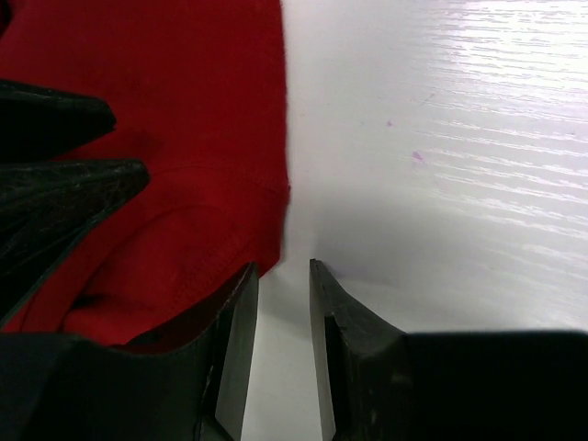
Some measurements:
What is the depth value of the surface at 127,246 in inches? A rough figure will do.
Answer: Approximately 7 in.
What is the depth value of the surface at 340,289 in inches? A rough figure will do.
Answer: Approximately 4 in.
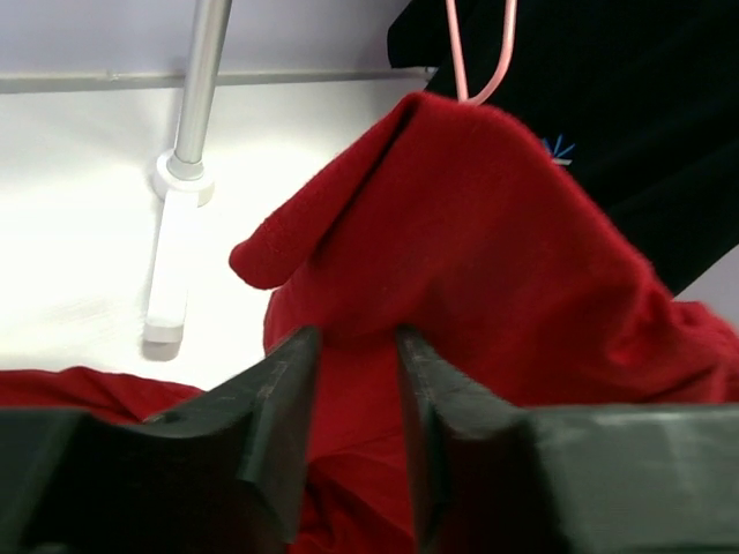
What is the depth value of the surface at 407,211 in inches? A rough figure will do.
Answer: Approximately 5 in.
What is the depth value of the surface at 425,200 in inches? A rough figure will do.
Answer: Approximately 5 in.
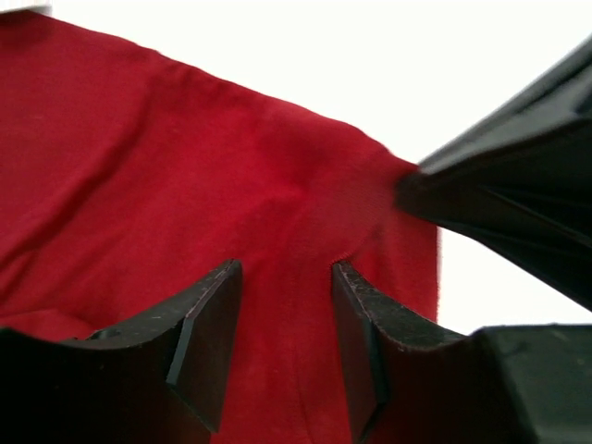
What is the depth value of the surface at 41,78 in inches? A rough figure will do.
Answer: Approximately 8 in.
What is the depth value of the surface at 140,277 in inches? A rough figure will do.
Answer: Approximately 8 in.
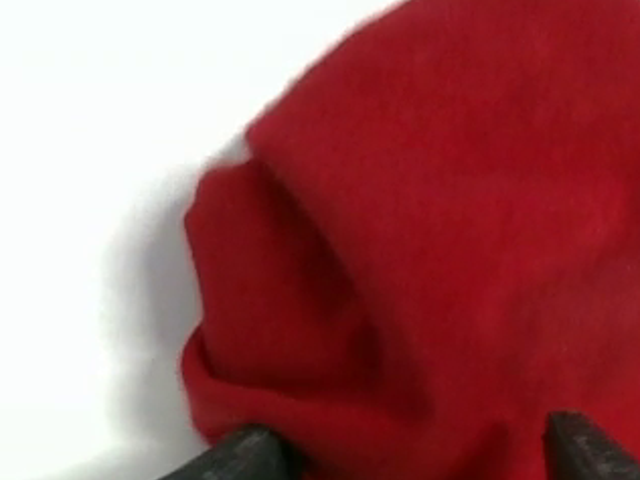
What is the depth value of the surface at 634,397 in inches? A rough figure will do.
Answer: Approximately 6 in.
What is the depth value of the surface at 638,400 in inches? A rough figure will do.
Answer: Approximately 6 in.
